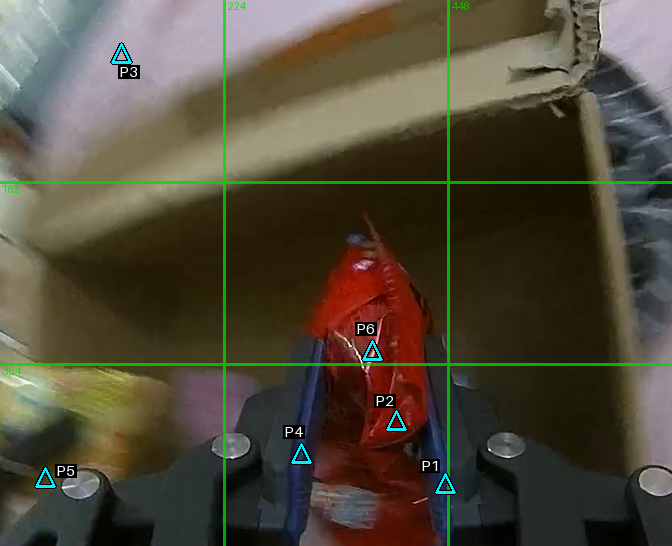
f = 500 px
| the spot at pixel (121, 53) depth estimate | 509 millimetres |
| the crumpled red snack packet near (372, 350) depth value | 114 millimetres |
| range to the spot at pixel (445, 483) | 76 millimetres |
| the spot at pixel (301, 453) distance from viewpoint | 85 millimetres |
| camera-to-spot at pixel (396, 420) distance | 103 millimetres |
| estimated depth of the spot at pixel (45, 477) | 160 millimetres |
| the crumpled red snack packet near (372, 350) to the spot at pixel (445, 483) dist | 43 millimetres |
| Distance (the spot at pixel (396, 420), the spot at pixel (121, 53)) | 562 millimetres |
